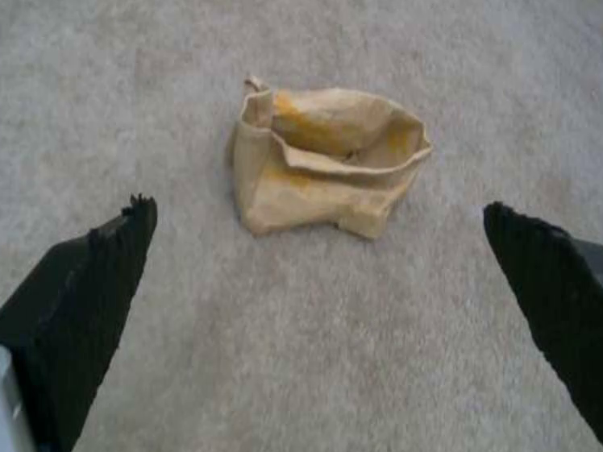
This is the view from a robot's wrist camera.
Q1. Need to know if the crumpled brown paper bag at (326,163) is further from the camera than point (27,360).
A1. yes

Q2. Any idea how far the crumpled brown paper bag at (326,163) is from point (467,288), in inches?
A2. 6.6 in

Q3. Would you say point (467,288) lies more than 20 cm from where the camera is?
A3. yes

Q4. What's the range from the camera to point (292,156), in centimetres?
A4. 30.2 cm

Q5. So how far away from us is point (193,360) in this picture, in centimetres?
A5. 26.4 cm

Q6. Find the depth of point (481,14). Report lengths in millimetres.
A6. 638 mm

